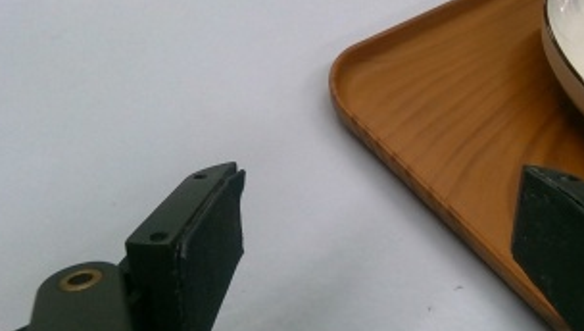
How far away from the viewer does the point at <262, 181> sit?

The point at <262, 181> sits about 18.0 cm away.

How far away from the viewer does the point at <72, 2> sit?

The point at <72, 2> sits about 24.7 cm away.

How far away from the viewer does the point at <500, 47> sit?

The point at <500, 47> sits about 23.4 cm away.

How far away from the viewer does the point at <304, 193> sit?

The point at <304, 193> sits about 17.7 cm away.

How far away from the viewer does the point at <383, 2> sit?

The point at <383, 2> sits about 25.7 cm away.

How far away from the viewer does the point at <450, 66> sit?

The point at <450, 66> sits about 22.2 cm away.

